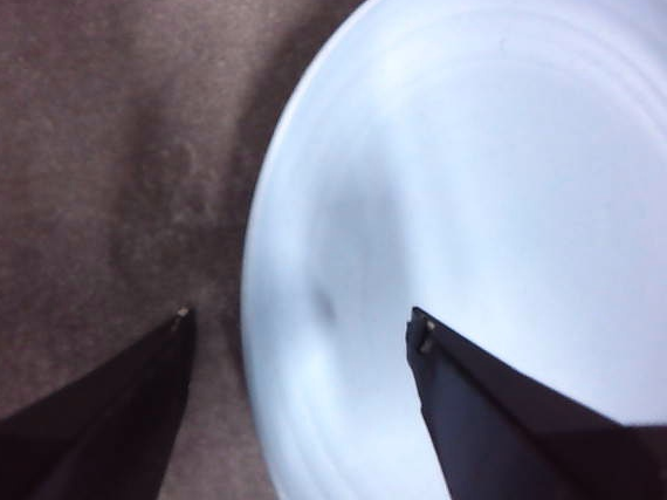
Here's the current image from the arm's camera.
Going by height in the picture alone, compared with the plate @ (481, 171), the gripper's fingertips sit lower.
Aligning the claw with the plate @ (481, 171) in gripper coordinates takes 5.7 cm right and 2.7 cm up.
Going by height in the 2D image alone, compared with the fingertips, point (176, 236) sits higher.
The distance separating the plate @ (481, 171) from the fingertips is 7.9 cm.
